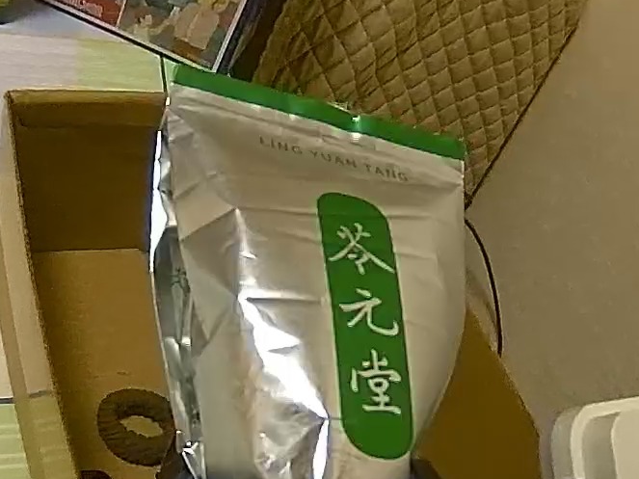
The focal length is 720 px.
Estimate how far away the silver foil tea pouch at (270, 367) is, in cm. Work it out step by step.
Physical size ≈ 5.9 cm
Endpoints: (166, 366), (451, 369)
Apparent size = √((451 - 166)² + (369 - 366)²) = 285 px
Depth = focal length · physical size / apparent size = 720 · 5.9 / 285 = 14.9 cm
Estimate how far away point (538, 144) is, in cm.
91.9
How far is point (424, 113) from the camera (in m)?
0.857
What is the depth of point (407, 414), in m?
0.140
